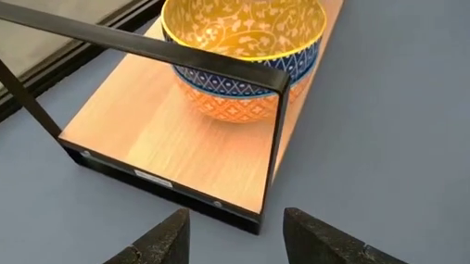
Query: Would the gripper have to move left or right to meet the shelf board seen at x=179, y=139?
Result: left
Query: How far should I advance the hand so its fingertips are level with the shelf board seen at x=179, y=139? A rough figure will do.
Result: 162 mm
